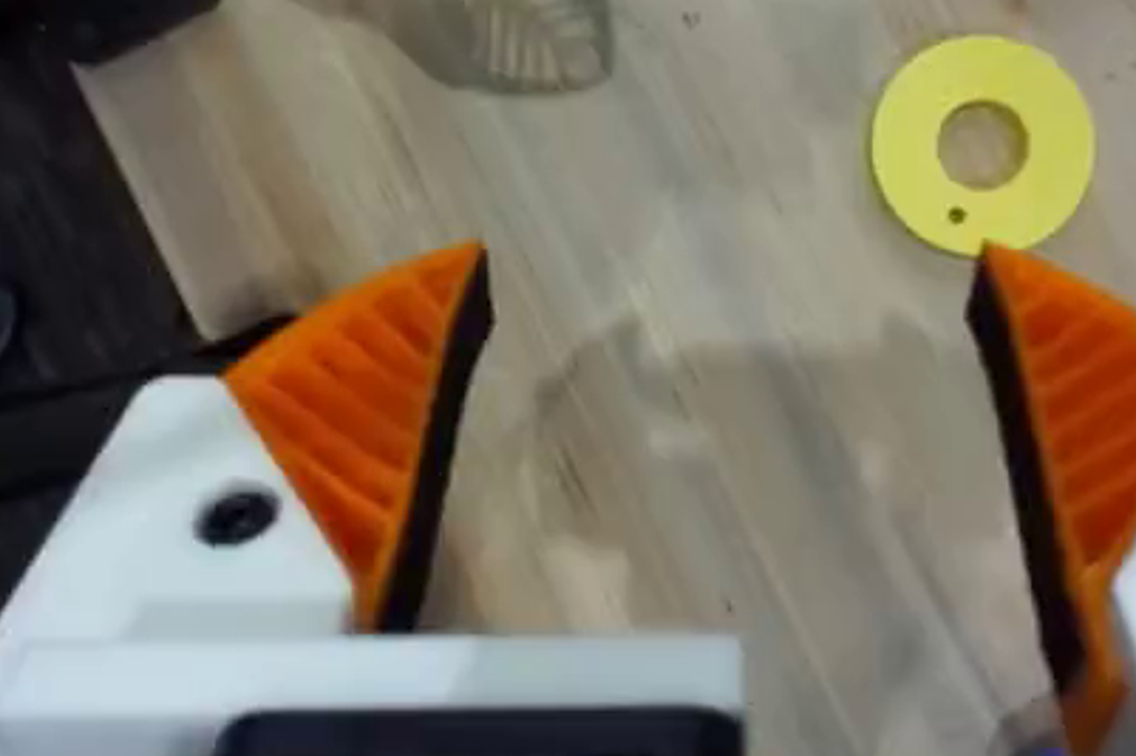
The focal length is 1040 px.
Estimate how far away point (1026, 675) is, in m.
0.42
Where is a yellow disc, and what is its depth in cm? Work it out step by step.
Location: (981, 142)
Endpoints: (873, 145), (1092, 145)
Size in pixels = 1092 - 873 = 219 px
True size ~ 8.7 cm
Depth = focal length * true size / size in pixels = 1040 * 8.7 / 219 = 41.3 cm
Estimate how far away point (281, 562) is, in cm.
11.0
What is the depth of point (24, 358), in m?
1.25
